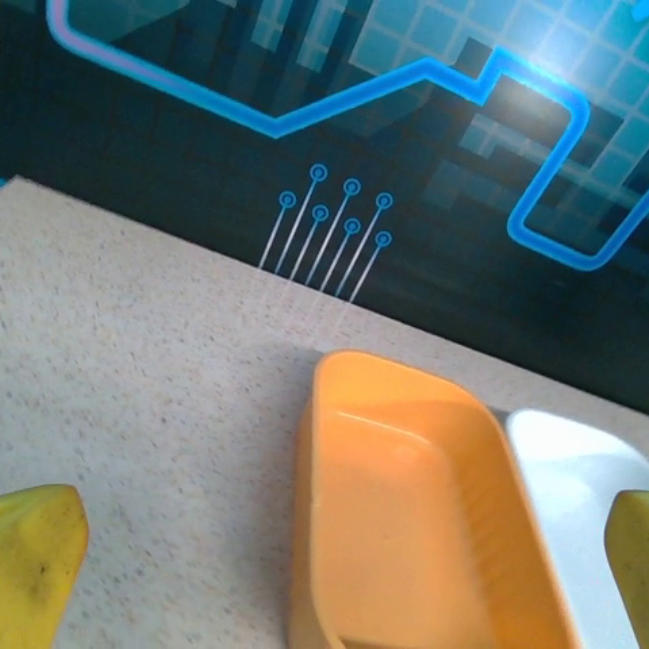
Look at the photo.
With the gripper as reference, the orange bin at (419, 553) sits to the right.
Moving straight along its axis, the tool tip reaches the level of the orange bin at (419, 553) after 19.2 cm.
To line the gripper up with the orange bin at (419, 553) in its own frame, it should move 5.4 cm to the right and 24.2 cm down.
